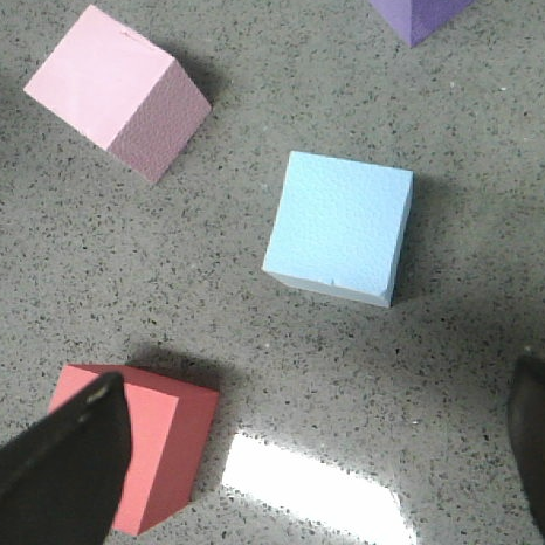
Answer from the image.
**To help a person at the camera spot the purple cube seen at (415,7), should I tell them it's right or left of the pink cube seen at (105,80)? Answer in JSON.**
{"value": "right"}

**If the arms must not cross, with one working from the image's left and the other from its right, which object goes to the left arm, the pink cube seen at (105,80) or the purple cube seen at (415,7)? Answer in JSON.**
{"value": "the pink cube"}

